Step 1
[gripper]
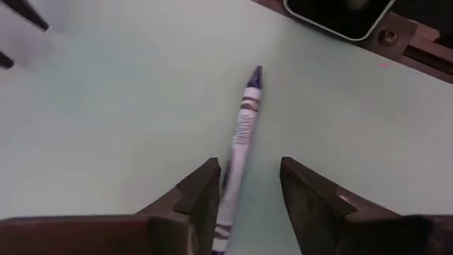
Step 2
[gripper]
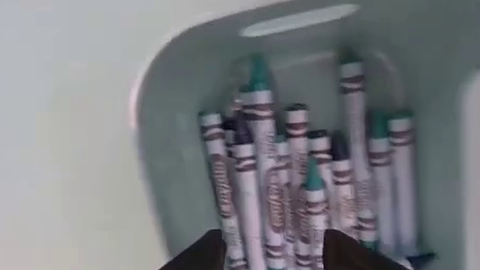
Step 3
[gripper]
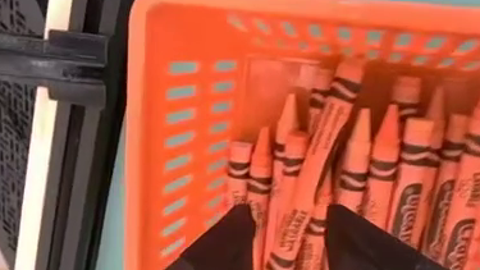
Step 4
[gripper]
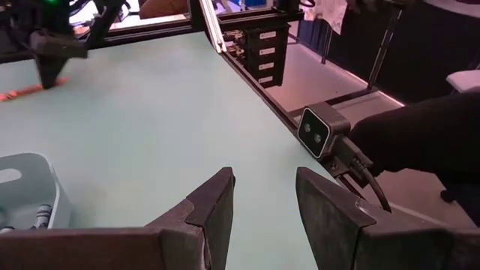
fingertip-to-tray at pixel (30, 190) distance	23.7 cm
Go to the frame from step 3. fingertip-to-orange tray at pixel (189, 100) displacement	2.9 cm to the left; 2.7 cm up; 2.7 cm forward
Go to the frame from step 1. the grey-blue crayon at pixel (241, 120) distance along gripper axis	1.1 cm
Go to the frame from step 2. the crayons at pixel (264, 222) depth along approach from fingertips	3.1 cm
